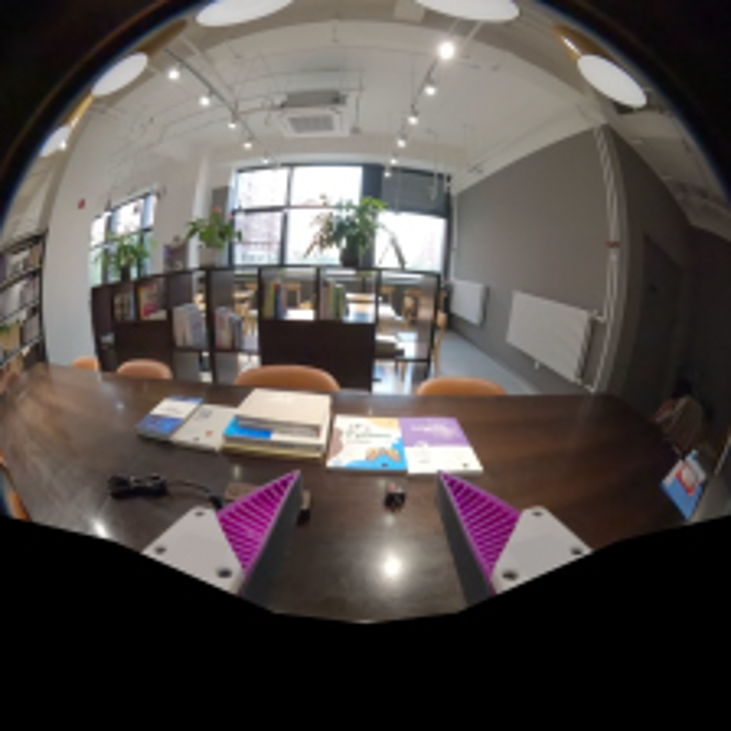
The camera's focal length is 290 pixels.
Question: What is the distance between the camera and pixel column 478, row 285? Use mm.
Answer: 4617 mm

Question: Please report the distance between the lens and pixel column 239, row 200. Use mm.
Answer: 5476 mm

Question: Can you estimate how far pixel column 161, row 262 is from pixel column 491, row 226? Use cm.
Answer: 710.7 cm

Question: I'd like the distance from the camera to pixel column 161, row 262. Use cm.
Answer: 518.2 cm

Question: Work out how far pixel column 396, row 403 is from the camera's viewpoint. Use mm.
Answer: 1016 mm

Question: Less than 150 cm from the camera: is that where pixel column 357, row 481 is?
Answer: yep

